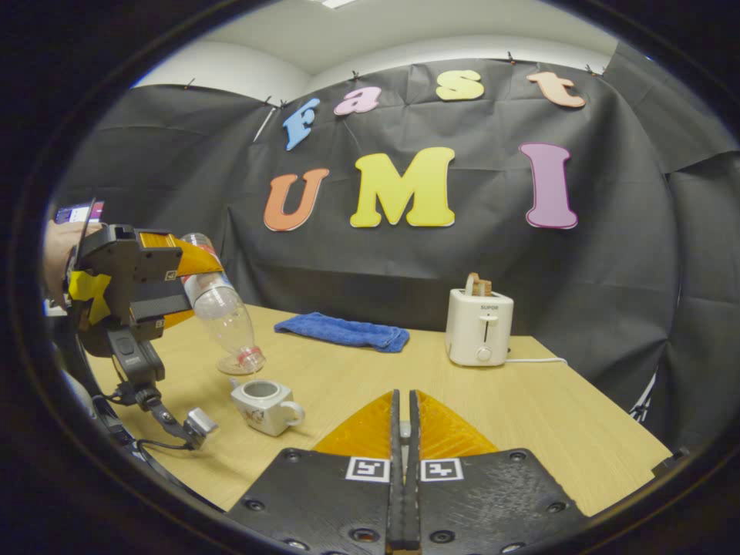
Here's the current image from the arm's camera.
Prompt: The teapot at (x=264, y=402) or the cloth at (x=343, y=331), farther from camera? Answer in a sentence.
Response: When the teapot at (x=264, y=402) and the cloth at (x=343, y=331) are compared by camera distance, the farther is the cloth.

Prompt: The surface at (x=482, y=358) or the surface at (x=408, y=203), farther from camera? Answer in a sentence.
Response: When the surface at (x=482, y=358) and the surface at (x=408, y=203) are compared by camera distance, the farther is the surface at (x=408, y=203).

Prompt: The surface at (x=442, y=271) or the surface at (x=253, y=203), farther from camera? Answer in a sentence.
Response: When the surface at (x=442, y=271) and the surface at (x=253, y=203) are compared by camera distance, the farther is the surface at (x=253, y=203).

Prompt: The surface at (x=309, y=354) or the surface at (x=355, y=153), farther from camera? Answer in a sentence.
Response: When the surface at (x=309, y=354) and the surface at (x=355, y=153) are compared by camera distance, the farther is the surface at (x=355, y=153).

